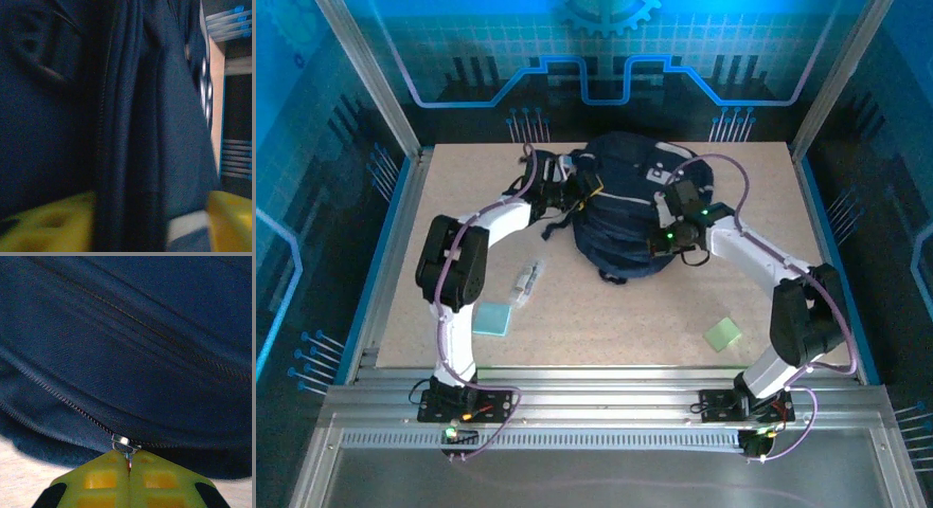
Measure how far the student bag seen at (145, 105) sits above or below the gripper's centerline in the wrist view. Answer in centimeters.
up by 4 centimeters
